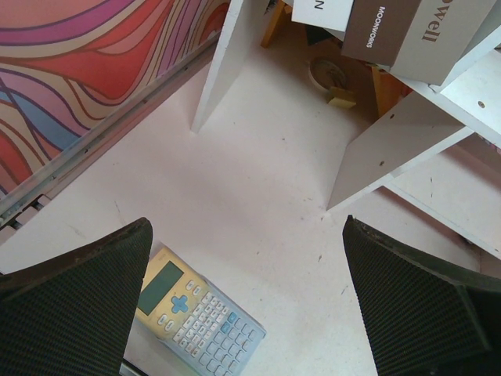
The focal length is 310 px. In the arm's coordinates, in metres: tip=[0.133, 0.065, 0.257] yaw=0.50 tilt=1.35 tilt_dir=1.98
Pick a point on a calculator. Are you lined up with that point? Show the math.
Calculator: pixel (193, 319)
Going straight down, the gripper lands at: (175, 290)
Error right in the picture ~ 0.022 m
Error up in the picture ~ -0.030 m
Picture right, in the arm's axes = (cos(yaw), sin(yaw)) = (cos(0.50), sin(0.50)) = (0.878, 0.479)
Picture up, in the arm's axes = (-sin(yaw), cos(yaw)) = (-0.479, 0.878)
Move = error right * picture right + error up * picture up = 0.022 * (0.878, 0.479) + (-0.030) * (-0.479, 0.878) = (0.034, -0.016) m
Target = tip + move = (0.133, 0.065) + (0.034, -0.016) = (0.167, 0.049) m
Length of the move = sqrt(0.034**2 + (-0.016)**2) = 0.038 m
Lined up (within 0.02 m)? 0.038 >= 0.02, so no
